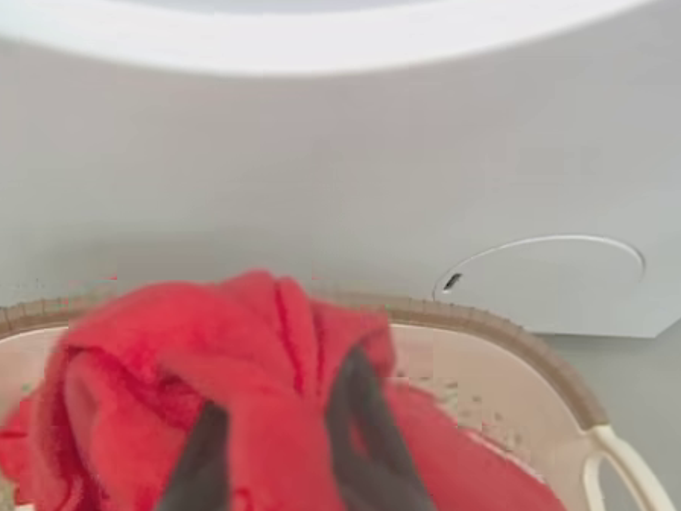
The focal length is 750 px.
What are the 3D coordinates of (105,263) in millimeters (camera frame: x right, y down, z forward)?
(-124, 5, 393)

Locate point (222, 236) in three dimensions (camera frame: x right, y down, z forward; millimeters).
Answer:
(-59, -9, 375)

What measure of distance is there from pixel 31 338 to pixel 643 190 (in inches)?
11.05

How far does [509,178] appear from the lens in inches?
13.61

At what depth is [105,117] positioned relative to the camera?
0.30m

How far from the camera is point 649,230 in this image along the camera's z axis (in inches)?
15.23

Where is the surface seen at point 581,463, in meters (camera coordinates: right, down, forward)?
(0.104, 0.091, 0.325)

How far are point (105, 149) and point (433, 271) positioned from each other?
0.18 meters

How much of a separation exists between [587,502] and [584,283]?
153mm

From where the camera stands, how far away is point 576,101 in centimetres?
30.4

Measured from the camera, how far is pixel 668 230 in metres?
0.39

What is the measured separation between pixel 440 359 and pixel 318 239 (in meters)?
0.09

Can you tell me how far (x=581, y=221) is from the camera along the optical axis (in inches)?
14.82

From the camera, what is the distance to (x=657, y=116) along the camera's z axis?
1.032 feet

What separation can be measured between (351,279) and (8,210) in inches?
6.99

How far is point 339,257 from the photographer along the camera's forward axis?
39.4cm

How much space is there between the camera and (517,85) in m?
0.29

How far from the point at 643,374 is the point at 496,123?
0.29 metres
